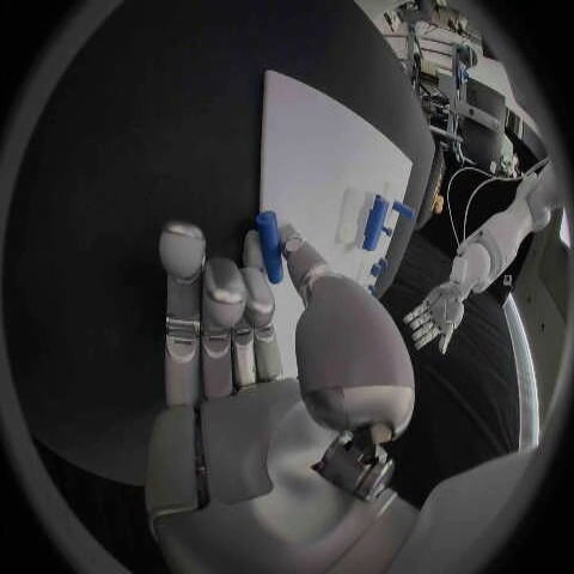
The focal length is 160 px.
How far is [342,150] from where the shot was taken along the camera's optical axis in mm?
131

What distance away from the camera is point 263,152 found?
9.4 cm

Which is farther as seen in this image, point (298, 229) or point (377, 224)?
point (377, 224)

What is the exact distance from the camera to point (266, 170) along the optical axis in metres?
0.101

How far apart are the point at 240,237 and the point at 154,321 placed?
0.090 meters

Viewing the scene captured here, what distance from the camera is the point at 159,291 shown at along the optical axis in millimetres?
98

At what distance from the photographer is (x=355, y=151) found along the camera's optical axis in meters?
0.142

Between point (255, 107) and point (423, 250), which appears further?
point (423, 250)

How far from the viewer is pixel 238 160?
9.1 centimetres

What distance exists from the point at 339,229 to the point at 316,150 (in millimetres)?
90

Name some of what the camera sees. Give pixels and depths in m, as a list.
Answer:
- short blue peg (270, 245): 0.120 m

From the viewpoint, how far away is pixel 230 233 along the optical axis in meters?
0.113

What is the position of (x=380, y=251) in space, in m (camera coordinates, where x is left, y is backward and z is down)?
(-0.226, -0.328, -0.064)

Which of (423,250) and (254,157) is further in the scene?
(423,250)

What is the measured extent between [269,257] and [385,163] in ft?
0.721

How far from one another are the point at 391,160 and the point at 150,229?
1.036 feet

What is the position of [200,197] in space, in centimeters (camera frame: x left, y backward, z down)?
(5.2, -8.9, -4.5)

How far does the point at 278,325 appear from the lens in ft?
0.657
